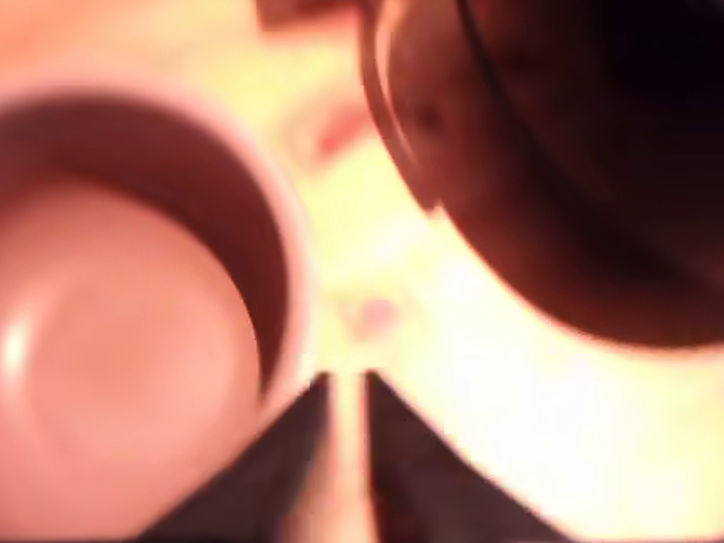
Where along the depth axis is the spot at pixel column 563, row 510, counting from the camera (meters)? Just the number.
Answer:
0.320
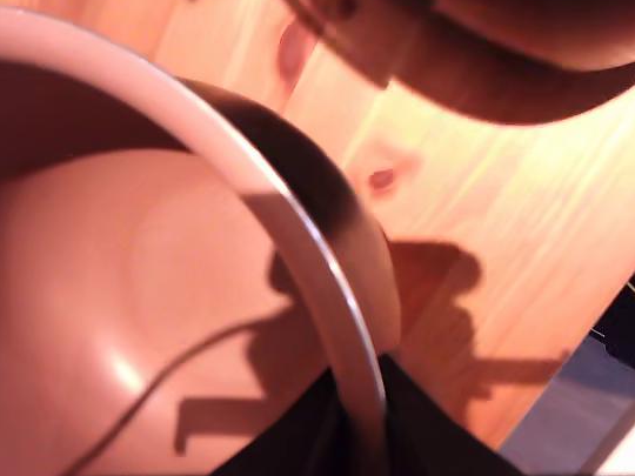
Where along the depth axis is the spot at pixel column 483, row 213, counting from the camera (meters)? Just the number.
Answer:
0.316
